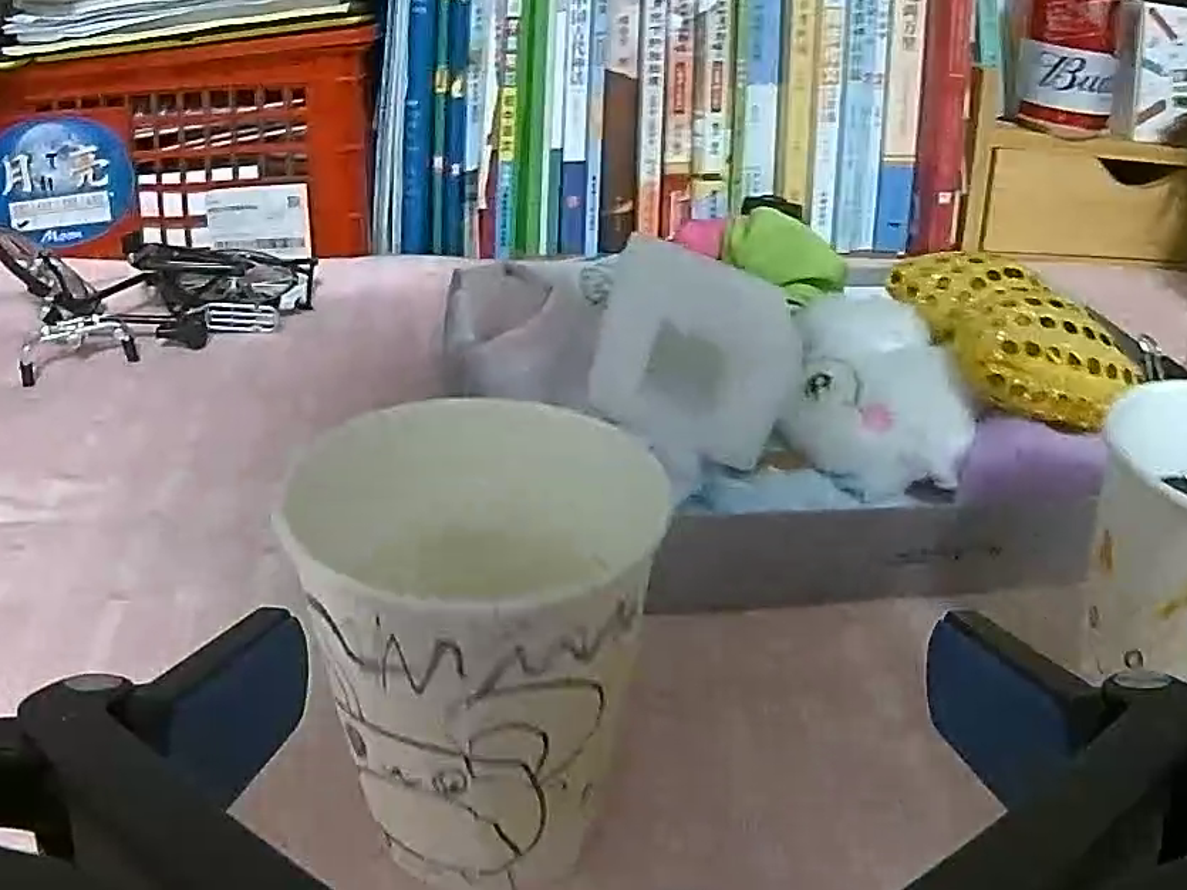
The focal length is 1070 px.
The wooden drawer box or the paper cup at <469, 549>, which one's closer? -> paper cup
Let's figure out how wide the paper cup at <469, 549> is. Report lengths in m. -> 0.062
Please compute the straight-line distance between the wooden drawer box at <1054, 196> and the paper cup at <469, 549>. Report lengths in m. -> 0.542
